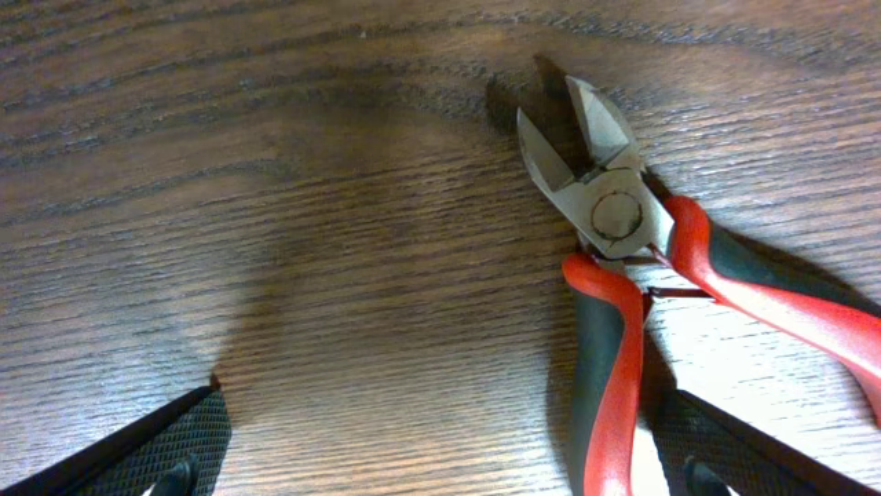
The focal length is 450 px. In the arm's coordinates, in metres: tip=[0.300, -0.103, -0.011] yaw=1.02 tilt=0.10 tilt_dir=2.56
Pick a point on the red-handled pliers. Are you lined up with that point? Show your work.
Red-handled pliers: at (628, 226)
Going straight down, the gripper lands at: (435, 405)
Gap right in the image ~ 0.031 m
Gap up in the image ~ 0.044 m
Image right, in the arm's axes = (cos(yaw), sin(yaw)) = (cos(1.02), sin(1.02)) = (0.523, 0.852)
Image up, in the arm's axes = (-sin(yaw), cos(yaw)) = (-0.852, 0.523)
Move = gap right * image right + gap up * image up = 0.031 * (0.523, 0.852) + 0.044 * (-0.852, 0.523) = (-0.021, 0.049) m
Goal = tip + move = (0.300, -0.103) + (-0.021, 0.049) = (0.279, -0.054) m
Distance to move = sqrt((-0.021)**2 + 0.049**2) = 0.053 m
Lined up (within 0.02 m)? 0.053 >= 0.02, so no
